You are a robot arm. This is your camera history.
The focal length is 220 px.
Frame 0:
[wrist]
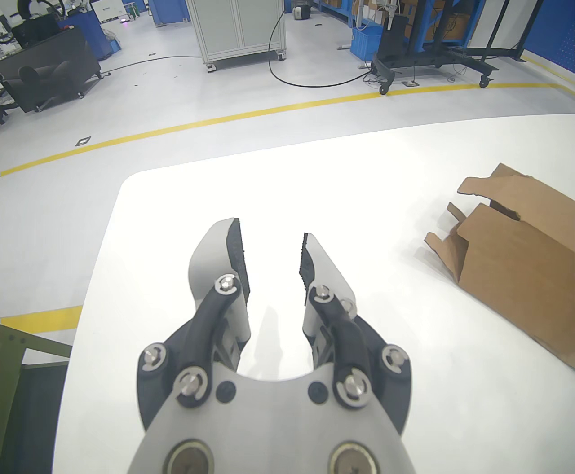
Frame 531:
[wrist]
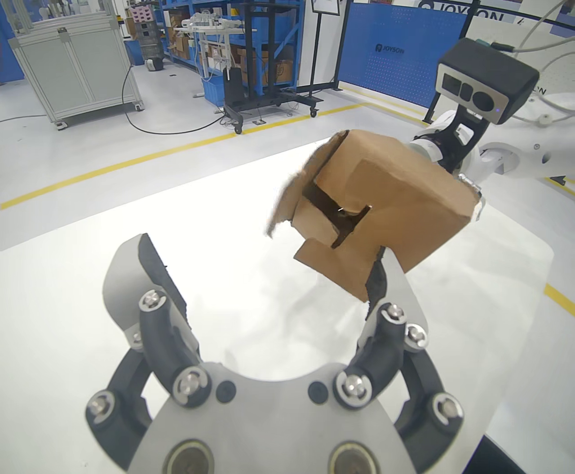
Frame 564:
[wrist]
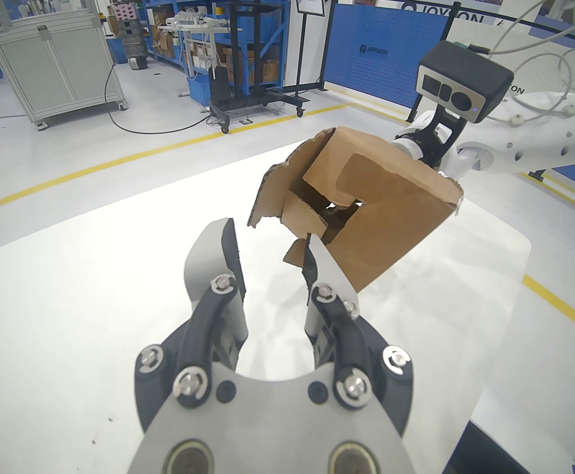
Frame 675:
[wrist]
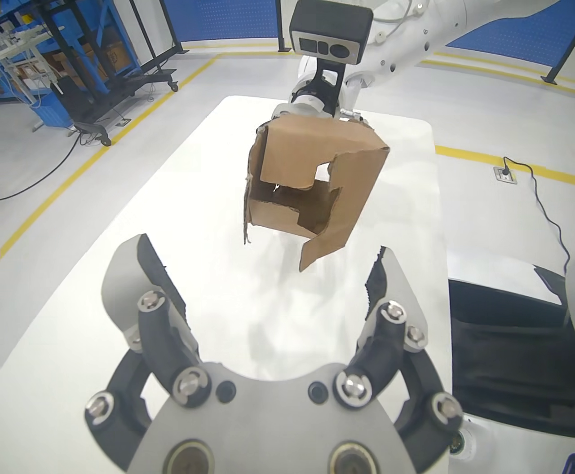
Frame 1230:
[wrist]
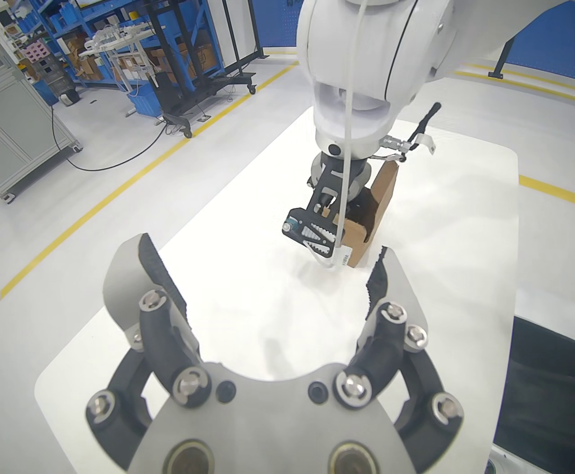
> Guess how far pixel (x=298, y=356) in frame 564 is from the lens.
Pixel (x=298, y=356) in frame 564 sits 26.2 centimetres from the camera.
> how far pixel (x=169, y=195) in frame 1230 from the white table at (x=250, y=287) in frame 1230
The distance of pixel (x=169, y=195) in frame 1230 from the white table at (x=250, y=287) in frame 1230 is about 144.7 centimetres.
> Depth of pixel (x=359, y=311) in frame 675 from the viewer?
In camera coordinates, pixel (x=359, y=311) in frame 675 has a depth of 30.4 centimetres.
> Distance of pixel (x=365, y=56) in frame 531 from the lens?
The camera sees pixel (x=365, y=56) in frame 531 at a depth of 273.3 centimetres.
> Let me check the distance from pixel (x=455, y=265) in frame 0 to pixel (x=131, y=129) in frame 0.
Taking depth into account, pixel (x=455, y=265) in frame 0 and pixel (x=131, y=129) in frame 0 are 247.0 centimetres apart.
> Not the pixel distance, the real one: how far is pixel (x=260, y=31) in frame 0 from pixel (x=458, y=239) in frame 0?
From pixel (x=260, y=31) in frame 0 to pixel (x=458, y=239) in frame 0 it is 308.9 centimetres.
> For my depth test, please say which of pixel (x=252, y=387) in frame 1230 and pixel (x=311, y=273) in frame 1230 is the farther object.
Of pixel (x=252, y=387) in frame 1230 and pixel (x=311, y=273) in frame 1230, the one sitting further away is pixel (x=311, y=273) in frame 1230.
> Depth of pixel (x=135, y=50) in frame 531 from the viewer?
The z-distance from the camera to pixel (x=135, y=50) in frame 531 is 430.9 centimetres.
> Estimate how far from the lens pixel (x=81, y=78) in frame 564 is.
The distance from the camera to pixel (x=81, y=78) in frame 564 is 202.5 centimetres.
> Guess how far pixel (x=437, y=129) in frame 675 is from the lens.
The camera is separated from pixel (x=437, y=129) in frame 675 by 148.8 centimetres.
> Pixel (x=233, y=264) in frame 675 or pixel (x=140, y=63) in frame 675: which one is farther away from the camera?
For pixel (x=233, y=264) in frame 675 versus pixel (x=140, y=63) in frame 675, the deeper object is pixel (x=140, y=63) in frame 675.
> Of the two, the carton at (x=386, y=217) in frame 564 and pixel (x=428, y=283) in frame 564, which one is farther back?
Ranking the carton at (x=386, y=217) in frame 564 and pixel (x=428, y=283) in frame 564 by depth, the farther comes out as pixel (x=428, y=283) in frame 564.
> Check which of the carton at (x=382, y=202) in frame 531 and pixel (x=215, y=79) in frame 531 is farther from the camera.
Of the carton at (x=382, y=202) in frame 531 and pixel (x=215, y=79) in frame 531, the more distant from the viewpoint is pixel (x=215, y=79) in frame 531.
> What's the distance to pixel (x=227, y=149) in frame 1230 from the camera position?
Along the camera's viewing axis, pixel (x=227, y=149) in frame 1230 is 178.0 centimetres out.
